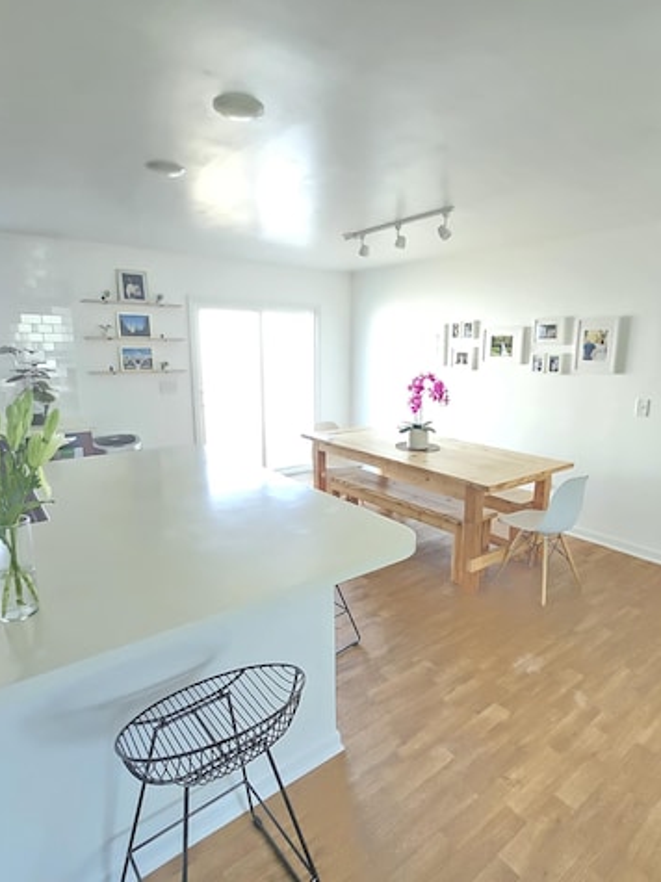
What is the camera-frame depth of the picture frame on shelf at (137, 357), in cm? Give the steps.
Edges: (119, 358), (153, 358)
True span across the view ≈ 30.8 cm
Apparent span = 153 − 119 = 34 px
Focal length ≈ 500 px
Depth = focal length × true span ÷ apparent span = 500 × 30.8 ÷ 34 = 452.9 cm
